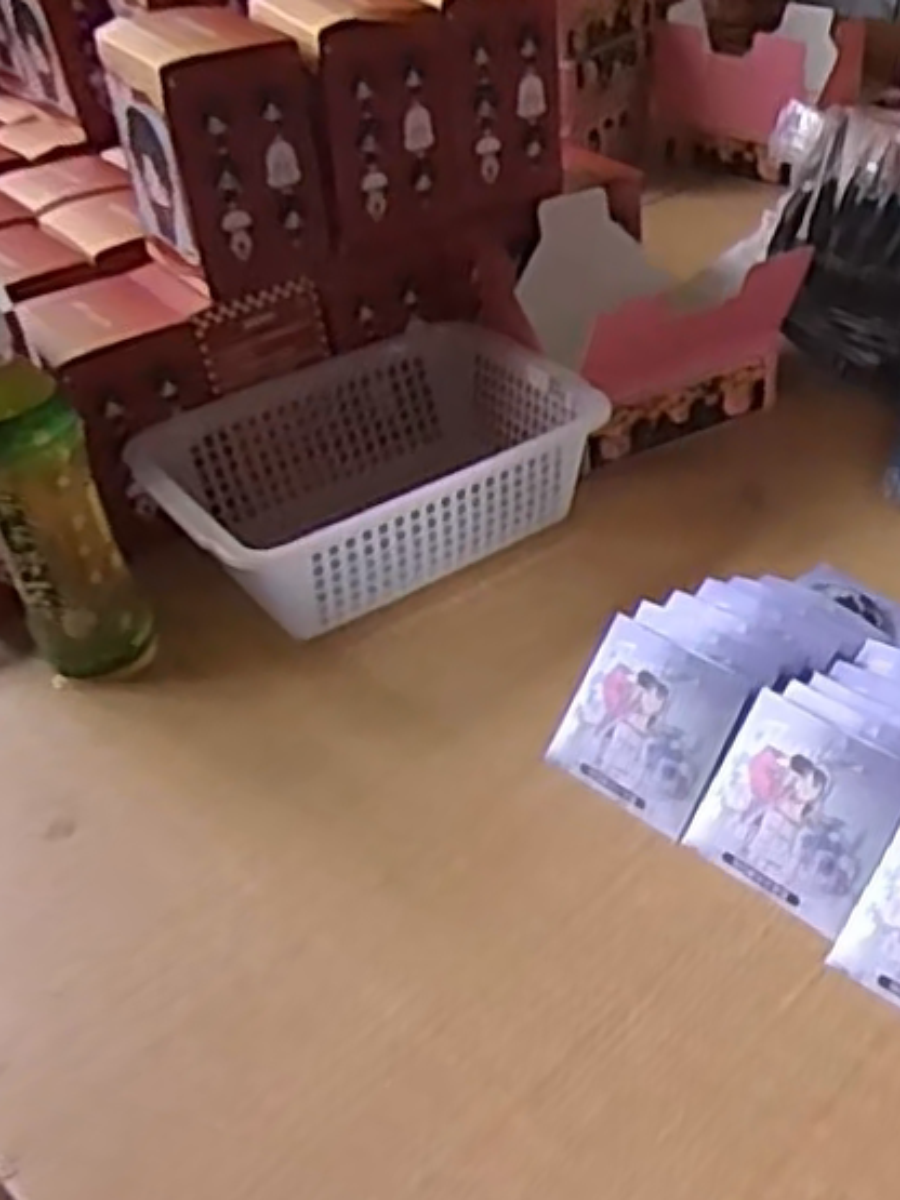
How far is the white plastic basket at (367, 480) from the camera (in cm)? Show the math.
Endpoints: (200, 548), (586, 381)
Physical size: about 27.8 cm
Size in pixels = sqrt((586 - 200)^2 + (548 - 381)^2) = 421 px
Focal length: about 1260 px
Distance = focal length * physical size / size in pixels = 1260 * 27.8 / 421 = 83.2 cm
